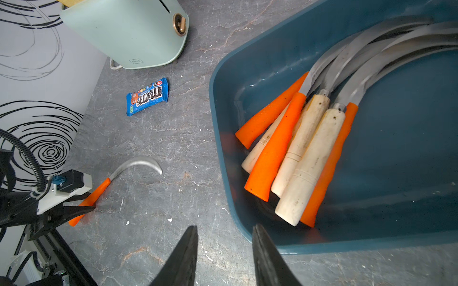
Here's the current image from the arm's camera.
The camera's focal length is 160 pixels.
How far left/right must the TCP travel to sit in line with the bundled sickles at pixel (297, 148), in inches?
Right 3.4 in
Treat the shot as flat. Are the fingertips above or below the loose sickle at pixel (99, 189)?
Below
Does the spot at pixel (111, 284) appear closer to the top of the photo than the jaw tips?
No
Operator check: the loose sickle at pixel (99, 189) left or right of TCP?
Left
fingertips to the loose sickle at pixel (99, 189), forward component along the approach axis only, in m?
0.242 m
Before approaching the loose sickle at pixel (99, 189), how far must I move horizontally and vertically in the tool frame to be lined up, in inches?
Left 12.4 in / down 7.4 in
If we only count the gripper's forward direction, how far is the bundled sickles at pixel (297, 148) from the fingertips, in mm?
107 mm
